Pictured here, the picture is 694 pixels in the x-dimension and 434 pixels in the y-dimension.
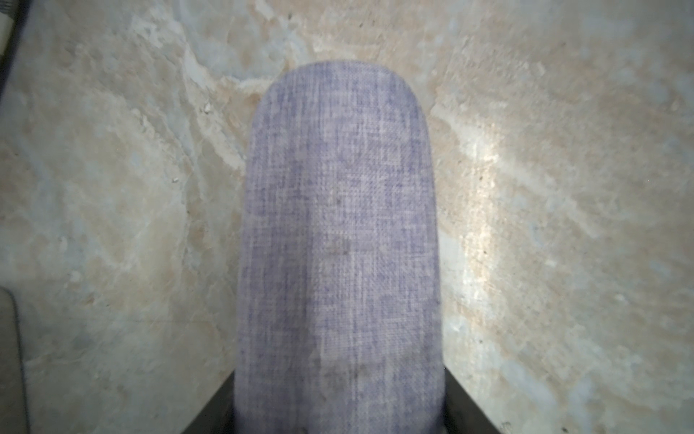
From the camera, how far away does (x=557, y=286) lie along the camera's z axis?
9.4cm

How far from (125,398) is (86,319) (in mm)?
38

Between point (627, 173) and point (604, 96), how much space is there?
0.094 ft

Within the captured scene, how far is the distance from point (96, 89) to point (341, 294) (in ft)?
0.470

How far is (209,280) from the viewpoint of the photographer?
106mm

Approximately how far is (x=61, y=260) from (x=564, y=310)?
8.59 inches

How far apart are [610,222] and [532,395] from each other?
6.9 centimetres

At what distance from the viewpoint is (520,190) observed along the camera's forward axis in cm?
9.5

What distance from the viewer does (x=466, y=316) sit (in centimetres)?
9.7

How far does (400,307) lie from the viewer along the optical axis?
0.228ft

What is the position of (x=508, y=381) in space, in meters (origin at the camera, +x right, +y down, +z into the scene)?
(0.066, 0.059, 0.095)

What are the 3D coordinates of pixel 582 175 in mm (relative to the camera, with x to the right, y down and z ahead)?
(92, -16, 93)

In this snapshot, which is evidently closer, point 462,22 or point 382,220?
point 382,220

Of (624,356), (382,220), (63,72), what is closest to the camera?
(382,220)

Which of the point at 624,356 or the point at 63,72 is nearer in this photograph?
the point at 624,356

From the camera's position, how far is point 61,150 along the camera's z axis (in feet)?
0.373

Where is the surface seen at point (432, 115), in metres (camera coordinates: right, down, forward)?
(0.036, -0.040, 0.098)

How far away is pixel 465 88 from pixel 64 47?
0.182 m

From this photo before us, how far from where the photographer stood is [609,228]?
9.2cm

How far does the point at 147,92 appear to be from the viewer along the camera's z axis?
110mm

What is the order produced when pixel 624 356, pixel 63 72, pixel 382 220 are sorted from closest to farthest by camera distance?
pixel 382 220 < pixel 624 356 < pixel 63 72

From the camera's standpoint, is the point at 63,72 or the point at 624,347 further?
the point at 63,72

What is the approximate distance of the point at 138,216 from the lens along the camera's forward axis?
0.110 m
